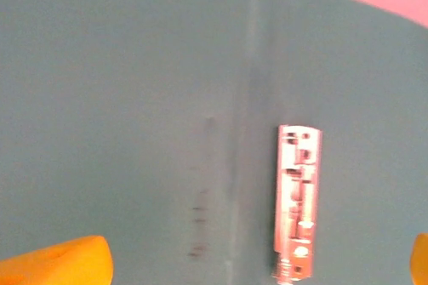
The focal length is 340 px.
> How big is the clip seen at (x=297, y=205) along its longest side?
It's about 3.9 inches long.
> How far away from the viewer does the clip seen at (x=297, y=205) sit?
It's about 8.6 inches away.
